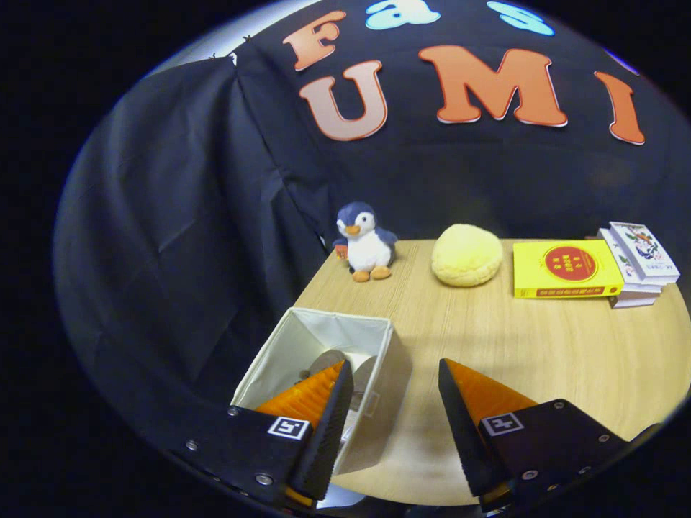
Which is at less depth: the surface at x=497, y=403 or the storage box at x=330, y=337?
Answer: The surface at x=497, y=403
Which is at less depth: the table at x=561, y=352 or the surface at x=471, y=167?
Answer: The table at x=561, y=352
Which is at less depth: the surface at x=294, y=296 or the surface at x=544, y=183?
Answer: The surface at x=544, y=183
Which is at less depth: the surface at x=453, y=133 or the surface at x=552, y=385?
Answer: The surface at x=552, y=385
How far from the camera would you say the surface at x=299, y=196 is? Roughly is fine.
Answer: 1010 millimetres
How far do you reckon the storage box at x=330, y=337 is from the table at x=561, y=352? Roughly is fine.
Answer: 439 millimetres
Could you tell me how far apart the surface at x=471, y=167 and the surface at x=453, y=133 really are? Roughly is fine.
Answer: 130 millimetres
